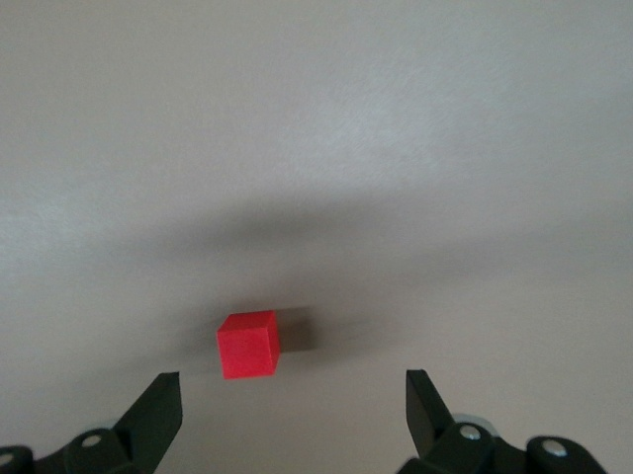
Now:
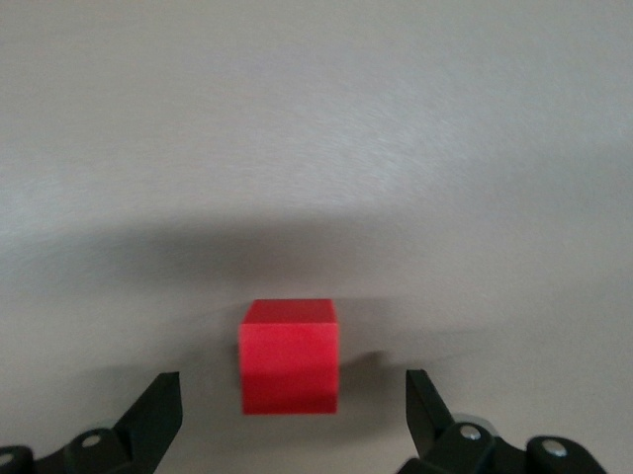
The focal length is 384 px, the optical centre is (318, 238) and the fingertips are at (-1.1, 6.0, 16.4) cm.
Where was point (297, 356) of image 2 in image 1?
[250, 348]
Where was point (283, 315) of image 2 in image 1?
[243, 325]
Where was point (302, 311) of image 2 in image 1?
[255, 322]
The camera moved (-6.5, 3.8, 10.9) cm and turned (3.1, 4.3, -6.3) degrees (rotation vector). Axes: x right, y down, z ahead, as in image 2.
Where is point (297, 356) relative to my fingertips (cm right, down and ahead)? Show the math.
In image 1: (250, 348)
Lens distortion: small
Corrected for the turn = (250, 348) rotated by (-3.1, -4.3, 6.3) degrees = (205, 363)
Disparity in x = 205 - 297 = -92 px
Pixels from centre = 205 - 318 = -113 px
Depth = (focal length * move right - pixels from centre * move ahead) / disparity = (384 * (-6.5) - (-113) * 10.9) / (-92) = (-2496 - (-1231.7)) / (-92) = -1264.3 / (-92) = 13.7 cm
Right of the camera = (x - centre x) * depth / focal length = (297 - 318) * 13.7 / 384 = -0.7 cm
Down from the camera = (y - centre y) * depth / focal length = (356 - 238) * 13.7 / 384 = 4.2 cm
Offset = (right, down, depth) - fingertips = (-0.7, 4.2, 13.7) - (-1.1, 6.0, 16.4) = (0.4, -1.8, -2.7) cm
Would the fingertips close on that exact spot? no
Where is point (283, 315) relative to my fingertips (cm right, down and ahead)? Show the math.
In image 1: (243, 325)
Lens distortion: small
Corrected for the turn = (243, 325) rotated by (-3.1, -4.3, 6.3) degrees = (201, 338)
Disparity in x = 201 - 283 = -82 px
Pixels from centre = 201 - 318 = -117 px
Depth = (focal length * move right - pixels from centre * move ahead) / disparity = (384 * (-6.5) - (-117) * 10.9) / (-82) = (-2496 - (-1275.3)) / (-82) = -1220.7 / (-82) = 14.9 cm
Right of the camera = (x - centre x) * depth / focal length = (283 - 318) * 14.9 / 384 = -1.4 cm
Down from the camera = (y - centre y) * depth / focal length = (315 - 238) * 14.9 / 384 = 3.0 cm
Offset = (right, down, depth) - fingertips = (-1.4, 3.0, 14.9) - (-1.1, 6.0, 16.4) = (-0.3, -3.0, -1.5) cm
Would the fingertips close on that exact spot? no
